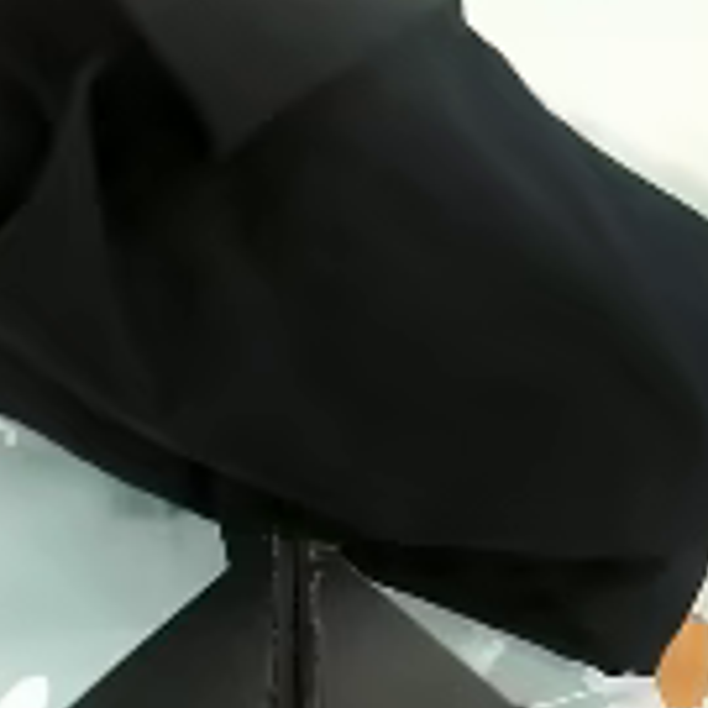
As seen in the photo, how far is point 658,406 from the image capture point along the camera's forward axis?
422 mm

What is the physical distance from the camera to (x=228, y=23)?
33.6cm

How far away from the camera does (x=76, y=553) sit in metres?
0.33

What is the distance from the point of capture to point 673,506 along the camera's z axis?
42.9 centimetres

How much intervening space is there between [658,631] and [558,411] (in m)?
0.10

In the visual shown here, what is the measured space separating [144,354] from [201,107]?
6.7cm

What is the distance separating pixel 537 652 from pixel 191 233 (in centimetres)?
20.6

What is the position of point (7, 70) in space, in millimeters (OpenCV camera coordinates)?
(-84, -69, 305)

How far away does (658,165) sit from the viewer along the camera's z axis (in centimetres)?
48.3

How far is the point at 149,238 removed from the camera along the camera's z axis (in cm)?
32.7

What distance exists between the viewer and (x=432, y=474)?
37.5 cm

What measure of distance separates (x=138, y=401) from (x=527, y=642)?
0.614 ft

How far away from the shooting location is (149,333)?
12.74 inches

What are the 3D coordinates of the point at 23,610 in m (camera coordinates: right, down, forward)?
(-0.086, 0.067, 0.324)

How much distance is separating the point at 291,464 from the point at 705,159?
0.24m

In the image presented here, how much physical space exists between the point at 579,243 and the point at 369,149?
82 millimetres

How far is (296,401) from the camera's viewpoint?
13.64 inches

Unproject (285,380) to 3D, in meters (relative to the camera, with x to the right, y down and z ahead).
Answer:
(-0.019, 0.007, 0.344)
